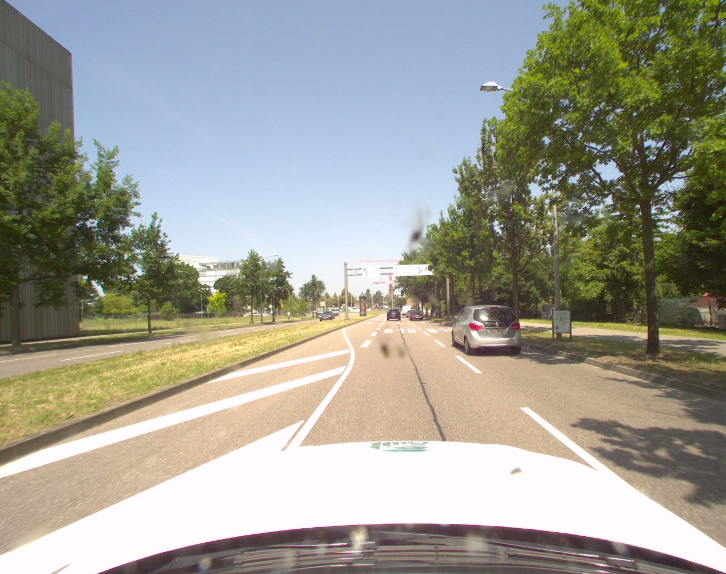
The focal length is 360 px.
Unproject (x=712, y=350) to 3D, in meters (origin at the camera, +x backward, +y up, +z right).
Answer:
(-8.86, -1.70, 9.53)

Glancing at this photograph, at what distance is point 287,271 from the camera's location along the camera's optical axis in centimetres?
6223

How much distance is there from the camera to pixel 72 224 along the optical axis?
22955 mm

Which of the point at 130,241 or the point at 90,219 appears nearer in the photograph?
the point at 90,219

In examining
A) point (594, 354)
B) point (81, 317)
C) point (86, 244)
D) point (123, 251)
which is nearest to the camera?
point (594, 354)

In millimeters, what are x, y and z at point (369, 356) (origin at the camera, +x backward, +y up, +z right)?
(-11432, -2219, 263)

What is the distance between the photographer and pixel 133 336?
3221 centimetres

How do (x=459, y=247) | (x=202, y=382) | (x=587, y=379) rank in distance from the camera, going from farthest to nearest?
(x=459, y=247) > (x=202, y=382) > (x=587, y=379)

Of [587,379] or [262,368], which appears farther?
[262,368]

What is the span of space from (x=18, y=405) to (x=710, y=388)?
1070cm

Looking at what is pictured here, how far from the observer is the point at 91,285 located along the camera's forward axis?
2510cm

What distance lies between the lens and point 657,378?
631 centimetres

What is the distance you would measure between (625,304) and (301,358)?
27.3 metres

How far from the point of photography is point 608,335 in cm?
1439

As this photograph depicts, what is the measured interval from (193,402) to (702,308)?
28.7 metres

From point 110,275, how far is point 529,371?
90.9 feet

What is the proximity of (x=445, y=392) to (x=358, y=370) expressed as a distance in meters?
3.02

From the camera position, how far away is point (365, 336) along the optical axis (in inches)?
802

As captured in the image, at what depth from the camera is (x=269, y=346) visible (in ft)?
43.1

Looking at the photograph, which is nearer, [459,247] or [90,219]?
[90,219]

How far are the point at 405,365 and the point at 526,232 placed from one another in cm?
1078

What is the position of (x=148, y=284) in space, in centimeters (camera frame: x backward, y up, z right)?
(-2958, 15, -1649)

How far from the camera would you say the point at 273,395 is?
650 centimetres
